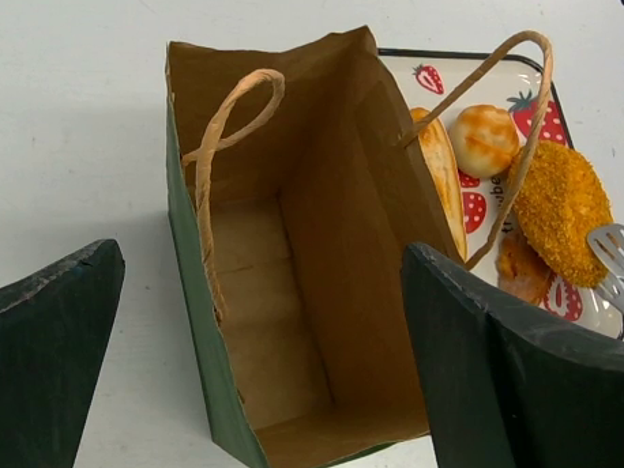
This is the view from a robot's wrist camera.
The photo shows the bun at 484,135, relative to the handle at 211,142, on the right.
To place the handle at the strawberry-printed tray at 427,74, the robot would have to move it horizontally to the right in the image.
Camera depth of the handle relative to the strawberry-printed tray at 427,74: closer.
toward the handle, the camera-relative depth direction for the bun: closer
